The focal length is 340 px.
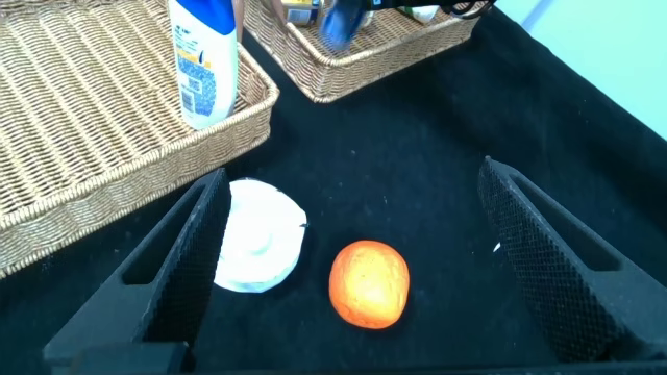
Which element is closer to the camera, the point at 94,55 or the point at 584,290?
the point at 584,290

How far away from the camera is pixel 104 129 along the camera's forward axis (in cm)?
34.4

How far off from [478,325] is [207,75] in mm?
364

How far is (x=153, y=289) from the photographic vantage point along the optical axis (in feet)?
0.237

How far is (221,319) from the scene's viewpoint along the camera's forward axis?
0.292 m

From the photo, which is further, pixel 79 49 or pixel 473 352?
pixel 79 49

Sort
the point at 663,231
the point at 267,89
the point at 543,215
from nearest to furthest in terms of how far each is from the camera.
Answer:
the point at 543,215 → the point at 267,89 → the point at 663,231

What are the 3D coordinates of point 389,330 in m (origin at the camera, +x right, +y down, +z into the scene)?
(0.060, 0.139, 0.322)

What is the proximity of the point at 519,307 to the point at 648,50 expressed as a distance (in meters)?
0.567

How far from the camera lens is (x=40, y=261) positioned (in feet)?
0.917

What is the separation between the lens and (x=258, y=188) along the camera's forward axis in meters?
0.327

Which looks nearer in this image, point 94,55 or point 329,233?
point 329,233

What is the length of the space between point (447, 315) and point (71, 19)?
0.546 m

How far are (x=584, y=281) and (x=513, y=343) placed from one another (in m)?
0.334

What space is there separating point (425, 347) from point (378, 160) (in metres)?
0.217

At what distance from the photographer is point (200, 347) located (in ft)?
0.909

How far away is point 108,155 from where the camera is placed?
332mm

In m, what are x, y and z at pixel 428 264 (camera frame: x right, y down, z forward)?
(0.112, 0.086, 0.370)

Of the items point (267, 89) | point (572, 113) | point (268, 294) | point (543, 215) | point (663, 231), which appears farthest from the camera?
point (572, 113)

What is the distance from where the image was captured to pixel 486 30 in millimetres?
660

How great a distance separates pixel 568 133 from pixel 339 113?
0.399 m

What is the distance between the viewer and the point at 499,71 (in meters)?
0.598

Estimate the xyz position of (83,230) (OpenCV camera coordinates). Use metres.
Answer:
(-0.213, 0.039, 0.292)
